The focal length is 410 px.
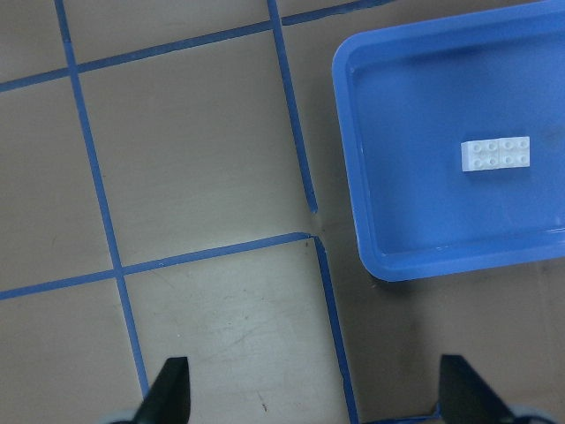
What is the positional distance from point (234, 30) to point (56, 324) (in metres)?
0.406

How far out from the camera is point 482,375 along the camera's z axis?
0.475 metres

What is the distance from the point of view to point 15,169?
481 millimetres

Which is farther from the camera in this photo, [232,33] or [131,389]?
[131,389]

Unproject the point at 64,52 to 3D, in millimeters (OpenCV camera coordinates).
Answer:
(-255, -183, 469)

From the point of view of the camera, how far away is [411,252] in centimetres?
46.8

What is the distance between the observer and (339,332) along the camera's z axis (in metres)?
0.478

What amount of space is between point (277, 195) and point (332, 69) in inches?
5.87

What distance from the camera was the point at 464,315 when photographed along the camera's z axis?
0.471 m

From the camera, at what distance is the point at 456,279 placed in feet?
1.537

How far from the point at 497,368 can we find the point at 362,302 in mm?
175

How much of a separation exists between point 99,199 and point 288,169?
0.225 metres

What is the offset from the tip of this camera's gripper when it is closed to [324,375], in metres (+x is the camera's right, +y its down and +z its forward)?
(0.033, 0.136, 0.322)

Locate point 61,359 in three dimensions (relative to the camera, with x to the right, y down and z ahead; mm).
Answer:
(-274, 181, 495)

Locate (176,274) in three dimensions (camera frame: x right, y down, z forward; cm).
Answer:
(-13.0, 7.4, 48.2)

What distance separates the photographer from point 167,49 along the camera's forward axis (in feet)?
1.521

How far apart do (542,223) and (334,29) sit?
32.0cm

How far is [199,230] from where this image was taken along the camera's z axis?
1.565 ft

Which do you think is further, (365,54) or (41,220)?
(41,220)

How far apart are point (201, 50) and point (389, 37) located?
0.207m

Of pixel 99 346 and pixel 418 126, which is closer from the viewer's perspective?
pixel 418 126

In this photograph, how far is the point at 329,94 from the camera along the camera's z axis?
1.509ft

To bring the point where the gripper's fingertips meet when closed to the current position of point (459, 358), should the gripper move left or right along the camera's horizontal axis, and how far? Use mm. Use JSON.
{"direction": "right", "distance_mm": 47}

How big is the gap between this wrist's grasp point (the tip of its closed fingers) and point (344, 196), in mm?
321

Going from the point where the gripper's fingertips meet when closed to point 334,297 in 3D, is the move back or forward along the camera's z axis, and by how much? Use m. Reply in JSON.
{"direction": "forward", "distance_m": 0.315}
